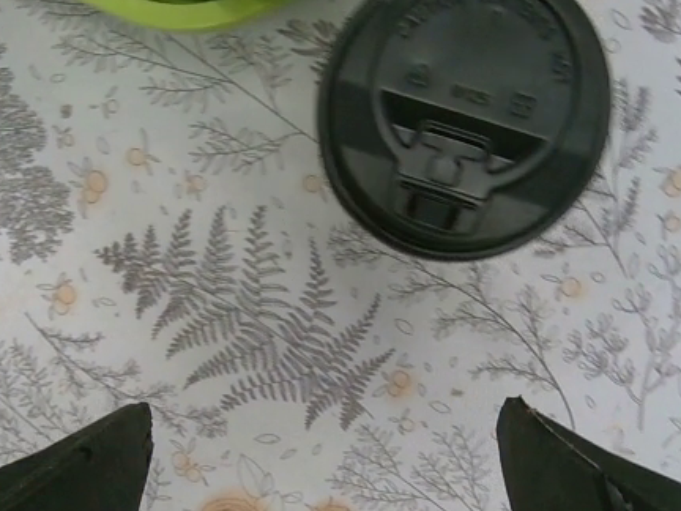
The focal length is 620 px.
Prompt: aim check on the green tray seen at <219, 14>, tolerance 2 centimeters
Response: no

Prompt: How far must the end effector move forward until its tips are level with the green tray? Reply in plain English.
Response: 14.4 centimeters in the pointing direction.

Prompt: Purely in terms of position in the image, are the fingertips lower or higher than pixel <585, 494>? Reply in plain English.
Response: The fingertips are higher in the image.

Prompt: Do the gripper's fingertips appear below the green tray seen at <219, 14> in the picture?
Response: Yes.

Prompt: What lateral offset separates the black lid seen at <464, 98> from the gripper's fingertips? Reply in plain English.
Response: 4.0 centimeters to the right.

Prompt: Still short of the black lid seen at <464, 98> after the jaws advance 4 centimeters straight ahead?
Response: yes

